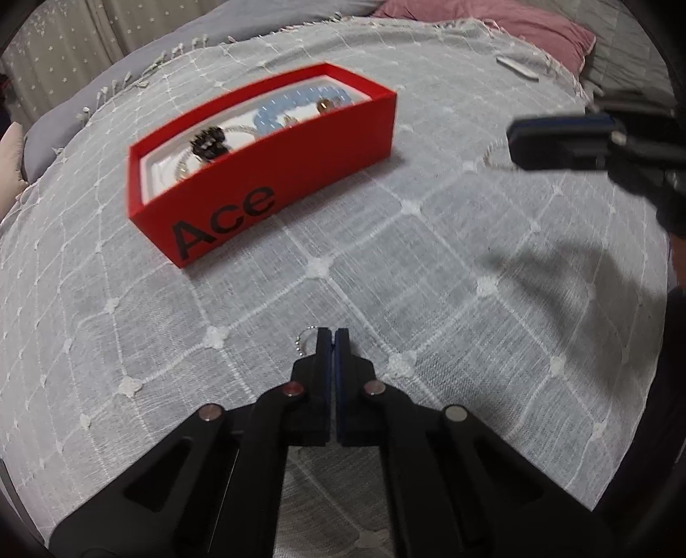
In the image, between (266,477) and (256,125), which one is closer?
(266,477)

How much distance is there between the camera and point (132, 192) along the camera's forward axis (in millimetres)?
120

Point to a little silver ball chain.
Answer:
[305,339]

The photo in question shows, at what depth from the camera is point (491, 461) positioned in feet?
0.155

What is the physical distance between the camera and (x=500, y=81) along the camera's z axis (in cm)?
28.2

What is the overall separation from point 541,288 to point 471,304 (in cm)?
5.7

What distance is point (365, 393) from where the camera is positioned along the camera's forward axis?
0.076 metres

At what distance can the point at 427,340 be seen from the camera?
12.6 centimetres

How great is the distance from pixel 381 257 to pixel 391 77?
0.274 metres

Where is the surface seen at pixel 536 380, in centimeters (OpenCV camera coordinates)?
(11.6, 6.3, 10.6)

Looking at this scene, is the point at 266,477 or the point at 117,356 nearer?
the point at 266,477

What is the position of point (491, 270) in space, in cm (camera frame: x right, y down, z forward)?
(9.8, 0.0, 14.1)

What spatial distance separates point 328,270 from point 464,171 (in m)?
0.134

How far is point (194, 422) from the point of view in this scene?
0.197 feet

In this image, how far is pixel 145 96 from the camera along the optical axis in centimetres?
35.6

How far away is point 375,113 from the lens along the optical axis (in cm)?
14.7

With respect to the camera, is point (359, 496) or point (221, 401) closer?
point (359, 496)

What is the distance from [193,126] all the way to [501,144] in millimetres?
272
